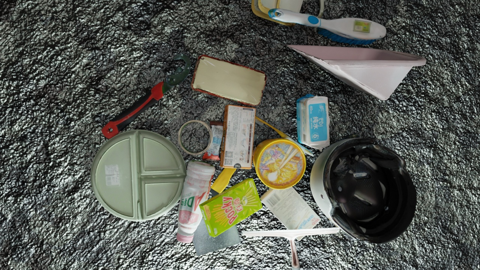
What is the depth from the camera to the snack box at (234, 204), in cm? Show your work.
Edge pixels: (204, 221), (257, 192)
Real size across the view ≈ 14.9 cm
Size in the image = √((257 - 204)² + (221 - 192)²) = 60 px
Focal length ≈ 340 px
Depth = focal length × real size / size in the image = 340 × 14.9 / 60 = 84.4 cm
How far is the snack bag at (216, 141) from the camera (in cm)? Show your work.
Edge pixels: (215, 120), (211, 160)
Real size across the view ≈ 9.9 cm
Size in the image = √((215 - 211)² + (160 - 120)²) = 40 px
Depth = focal length × real size / size in the image = 340 × 9.9 / 40 = 84.2 cm
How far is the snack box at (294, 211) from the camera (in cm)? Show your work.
Edge pixels: (271, 188), (308, 228)
Real size across the view ≈ 14.5 cm
Size in the image = √((308 - 271)² + (228 - 188)²) = 54 px
Depth = focal length × real size / size in the image = 340 × 14.5 / 54 = 91.3 cm
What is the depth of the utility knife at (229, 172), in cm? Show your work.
Edge pixels: (256, 134), (212, 196)
Real size across the view ≈ 19.2 cm
Size in the image = √((256 - 212)² + (196 - 134)²) = 76 px
Depth = focal length × real size / size in the image = 340 × 19.2 / 76 = 85.9 cm
